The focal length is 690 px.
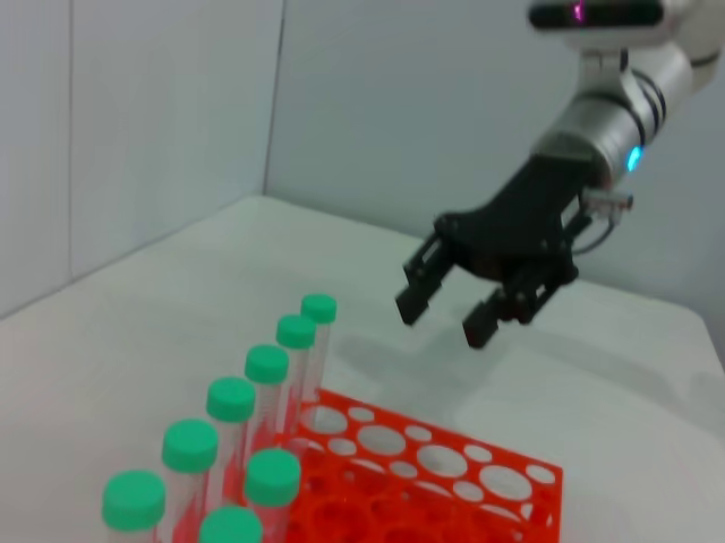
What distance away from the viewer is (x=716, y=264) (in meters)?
0.827

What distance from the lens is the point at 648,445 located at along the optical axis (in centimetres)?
54.5

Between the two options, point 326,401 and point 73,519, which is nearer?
point 73,519

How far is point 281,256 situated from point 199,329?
0.199 m

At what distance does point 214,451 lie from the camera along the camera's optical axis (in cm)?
27.1

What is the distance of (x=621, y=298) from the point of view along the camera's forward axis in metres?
0.830

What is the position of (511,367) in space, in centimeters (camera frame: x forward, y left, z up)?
(62.3, -14.1, -8.3)

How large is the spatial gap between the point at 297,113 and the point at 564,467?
1.950ft

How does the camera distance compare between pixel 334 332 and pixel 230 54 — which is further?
pixel 230 54

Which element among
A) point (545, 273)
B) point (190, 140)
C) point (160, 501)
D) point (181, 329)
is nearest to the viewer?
point (160, 501)

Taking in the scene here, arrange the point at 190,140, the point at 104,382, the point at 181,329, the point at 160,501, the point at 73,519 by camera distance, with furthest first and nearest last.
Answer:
the point at 190,140
the point at 181,329
the point at 104,382
the point at 73,519
the point at 160,501

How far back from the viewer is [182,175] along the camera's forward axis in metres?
0.759

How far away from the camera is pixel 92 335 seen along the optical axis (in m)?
0.548

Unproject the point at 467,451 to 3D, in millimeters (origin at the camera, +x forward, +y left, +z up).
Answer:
(426, -69, -109)

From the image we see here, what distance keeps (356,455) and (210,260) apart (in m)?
0.386

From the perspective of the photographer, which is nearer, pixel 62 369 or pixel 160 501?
pixel 160 501

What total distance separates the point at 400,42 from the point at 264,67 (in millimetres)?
173

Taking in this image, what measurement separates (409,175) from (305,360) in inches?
22.11

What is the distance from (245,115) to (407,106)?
0.203 meters

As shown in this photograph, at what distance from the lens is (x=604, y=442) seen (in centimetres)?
53.5

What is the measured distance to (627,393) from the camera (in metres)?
0.615

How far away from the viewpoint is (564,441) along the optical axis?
1.730 ft

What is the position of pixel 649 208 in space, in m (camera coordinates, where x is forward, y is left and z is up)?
(0.828, -0.351, 0.079)
